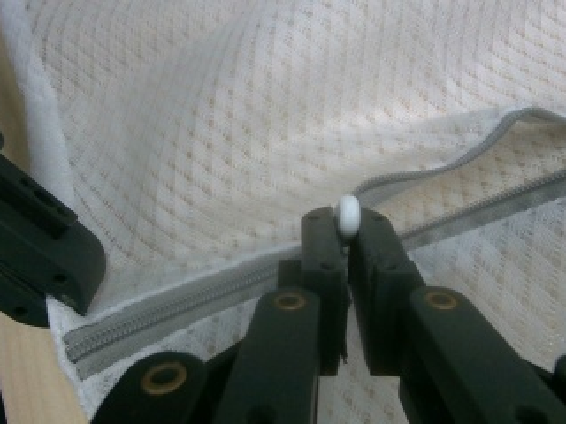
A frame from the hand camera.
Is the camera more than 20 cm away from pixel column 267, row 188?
No.

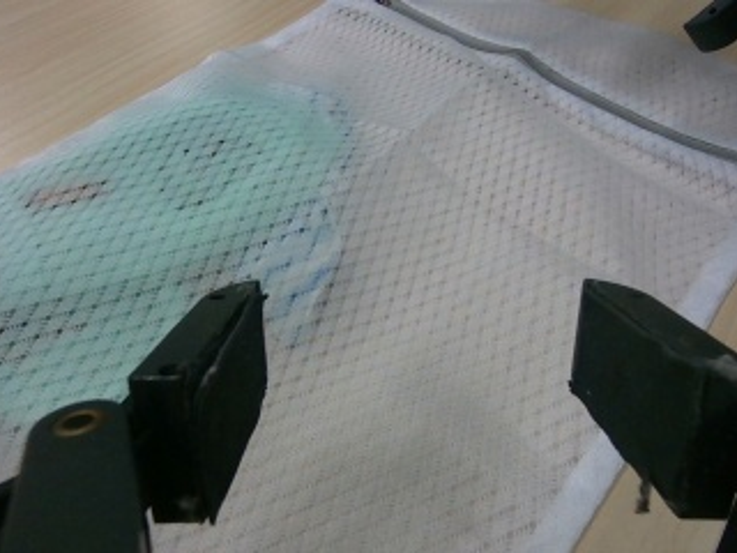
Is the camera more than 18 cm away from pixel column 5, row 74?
Yes.

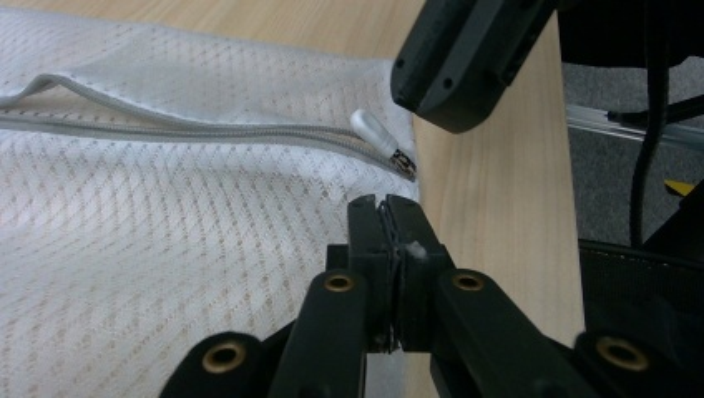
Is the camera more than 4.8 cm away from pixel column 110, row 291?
Yes.

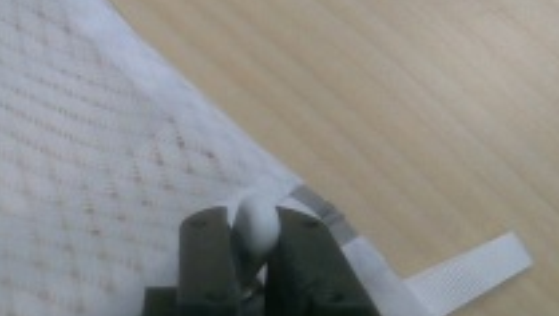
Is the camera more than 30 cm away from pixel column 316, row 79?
No.

